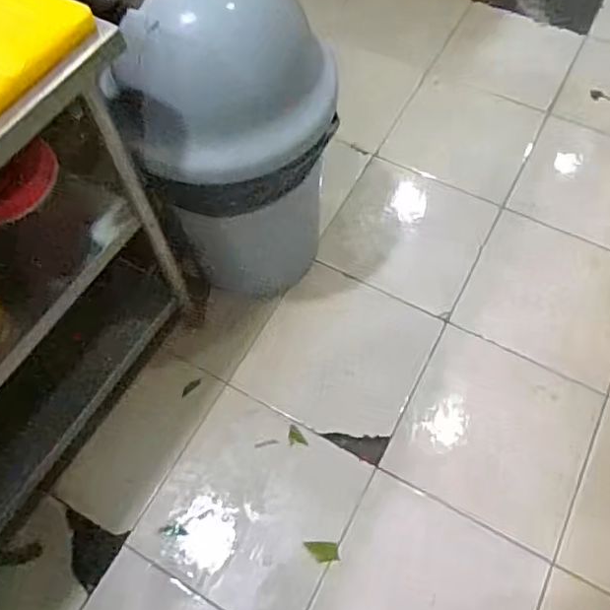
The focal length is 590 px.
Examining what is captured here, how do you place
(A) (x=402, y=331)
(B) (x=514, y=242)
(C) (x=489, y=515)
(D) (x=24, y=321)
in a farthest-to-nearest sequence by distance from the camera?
1. (B) (x=514, y=242)
2. (A) (x=402, y=331)
3. (C) (x=489, y=515)
4. (D) (x=24, y=321)

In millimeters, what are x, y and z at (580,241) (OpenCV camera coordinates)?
(805, -188, 1710)

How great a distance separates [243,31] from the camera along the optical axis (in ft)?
3.229

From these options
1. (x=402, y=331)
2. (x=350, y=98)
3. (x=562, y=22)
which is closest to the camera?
(x=402, y=331)

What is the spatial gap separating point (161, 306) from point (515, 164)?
1.200m

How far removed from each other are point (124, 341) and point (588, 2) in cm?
230.9

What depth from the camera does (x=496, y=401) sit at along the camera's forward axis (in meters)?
1.481

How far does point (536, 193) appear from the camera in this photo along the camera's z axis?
1.806 metres

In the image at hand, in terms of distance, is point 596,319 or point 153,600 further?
point 596,319

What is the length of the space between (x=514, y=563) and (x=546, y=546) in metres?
0.081

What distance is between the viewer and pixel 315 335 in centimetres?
158.3

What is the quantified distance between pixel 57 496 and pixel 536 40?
2.120 metres

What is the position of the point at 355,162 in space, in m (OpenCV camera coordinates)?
(0.159, -0.450, 1.826)

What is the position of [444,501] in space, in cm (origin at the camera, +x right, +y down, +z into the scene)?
(32.3, 44.5, 138.9)

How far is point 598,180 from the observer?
178.7 cm

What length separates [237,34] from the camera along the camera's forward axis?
983 millimetres

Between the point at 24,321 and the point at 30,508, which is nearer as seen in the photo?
the point at 24,321

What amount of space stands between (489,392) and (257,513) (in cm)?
63.4

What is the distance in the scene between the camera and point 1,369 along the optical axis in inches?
40.03

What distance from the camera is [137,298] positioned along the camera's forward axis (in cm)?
137.4

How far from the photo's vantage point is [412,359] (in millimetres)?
1524

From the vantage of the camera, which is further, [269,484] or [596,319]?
[596,319]

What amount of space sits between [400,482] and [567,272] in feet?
2.591
